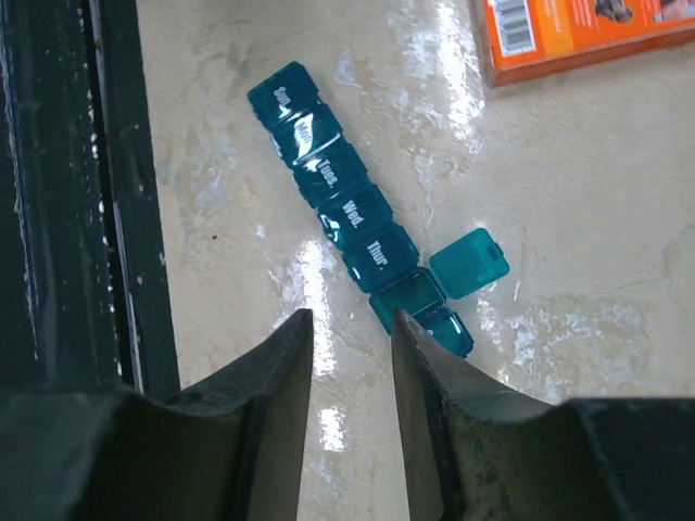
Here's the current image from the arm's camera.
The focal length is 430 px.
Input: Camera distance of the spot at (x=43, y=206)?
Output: Relative to the camera, the spot at (x=43, y=206) sits at a depth of 0.301 metres.
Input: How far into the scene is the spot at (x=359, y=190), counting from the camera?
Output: The distance from the camera to the spot at (x=359, y=190) comes out to 0.248 metres.
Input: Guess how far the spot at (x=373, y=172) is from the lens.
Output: From the viewpoint of this photo, the spot at (x=373, y=172) is 0.270 metres away.
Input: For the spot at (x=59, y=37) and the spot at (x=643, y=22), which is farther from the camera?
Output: As for the spot at (x=59, y=37) and the spot at (x=643, y=22), the farther away is the spot at (x=59, y=37).
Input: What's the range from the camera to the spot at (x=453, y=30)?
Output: The image puts the spot at (x=453, y=30) at a depth of 0.263 metres.
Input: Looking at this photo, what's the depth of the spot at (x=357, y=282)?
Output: The spot at (x=357, y=282) has a depth from the camera of 0.246 metres.
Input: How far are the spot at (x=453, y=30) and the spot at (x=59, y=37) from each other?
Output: The Euclidean distance from the spot at (x=453, y=30) to the spot at (x=59, y=37) measures 0.276 metres.
